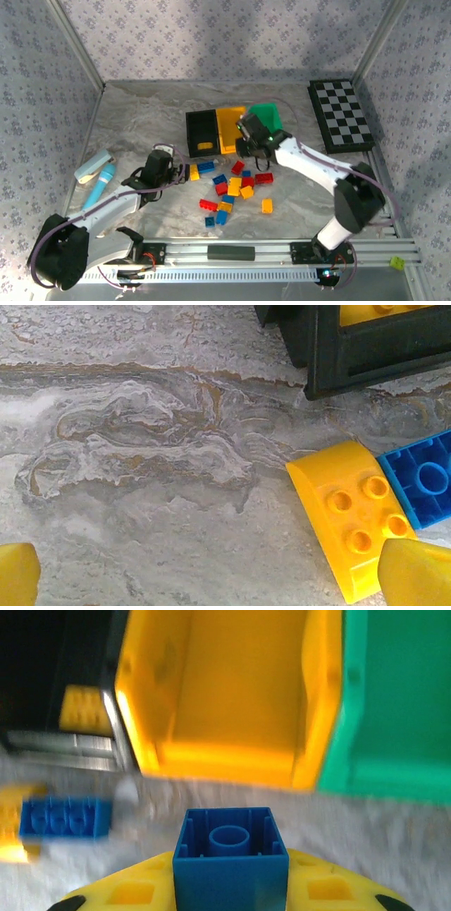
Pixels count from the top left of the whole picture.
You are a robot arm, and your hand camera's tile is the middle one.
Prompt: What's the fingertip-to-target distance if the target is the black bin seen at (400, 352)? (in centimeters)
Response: 11.8

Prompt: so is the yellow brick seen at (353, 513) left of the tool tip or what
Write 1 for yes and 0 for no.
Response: 0

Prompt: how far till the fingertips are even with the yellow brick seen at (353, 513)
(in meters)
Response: 0.046

